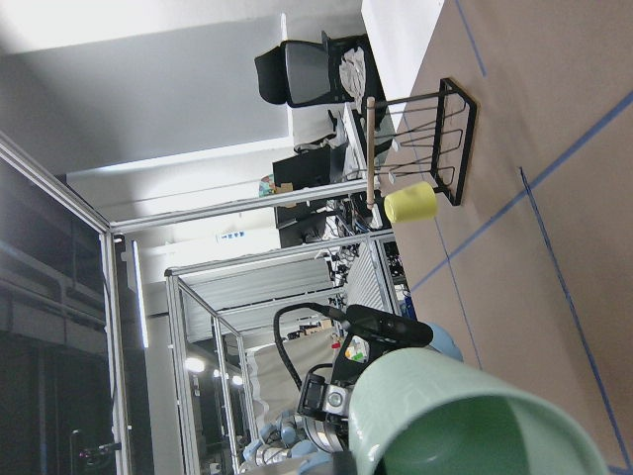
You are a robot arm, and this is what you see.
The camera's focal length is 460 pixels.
> Please, the length of the yellow cup at <411, 203>? No need to be exact. Reply in plain English.
The object referred to as the yellow cup at <411, 203> is roughly 97 millimeters long.
> Before the grasp: does the yellow cup at <411, 203> fit within a 40 millimeters grip aperture?
No
> From this vantage point, how far off is the yellow cup at <411, 203>? No need to be exact. Reply in plain English.
The camera is separated from the yellow cup at <411, 203> by 881 millimeters.
